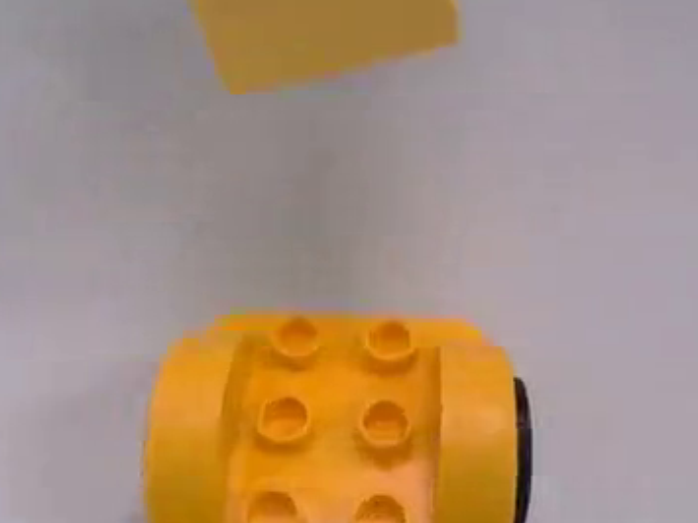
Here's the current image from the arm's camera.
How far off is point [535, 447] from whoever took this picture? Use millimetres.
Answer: The distance from the camera to point [535, 447] is 146 millimetres.
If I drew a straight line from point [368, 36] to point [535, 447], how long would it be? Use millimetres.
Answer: Taking depth into account, point [368, 36] and point [535, 447] are 87 millimetres apart.
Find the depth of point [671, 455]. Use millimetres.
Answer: The depth of point [671, 455] is 144 millimetres.
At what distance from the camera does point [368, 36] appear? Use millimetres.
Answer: Point [368, 36] appears at a camera distance of 99 millimetres.
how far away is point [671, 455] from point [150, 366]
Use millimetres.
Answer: As the crow flies, point [150, 366] to point [671, 455] is 106 millimetres.
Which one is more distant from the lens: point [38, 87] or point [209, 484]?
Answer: Of the pair point [38, 87] and point [209, 484], the one farther out is point [38, 87].
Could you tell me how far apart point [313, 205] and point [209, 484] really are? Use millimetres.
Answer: distance from point [313, 205] to point [209, 484] is roughly 91 millimetres
